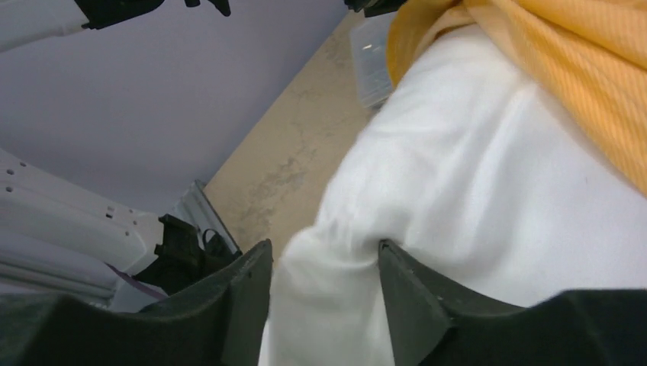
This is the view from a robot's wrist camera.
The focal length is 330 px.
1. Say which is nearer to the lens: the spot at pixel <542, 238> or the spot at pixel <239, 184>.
The spot at pixel <542, 238>
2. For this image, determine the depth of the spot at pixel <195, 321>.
63 mm
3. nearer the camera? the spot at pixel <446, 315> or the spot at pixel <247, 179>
The spot at pixel <446, 315>
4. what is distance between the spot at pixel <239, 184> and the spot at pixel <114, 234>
291 mm
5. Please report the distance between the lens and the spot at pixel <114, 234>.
363 mm
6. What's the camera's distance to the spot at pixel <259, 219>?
557 mm
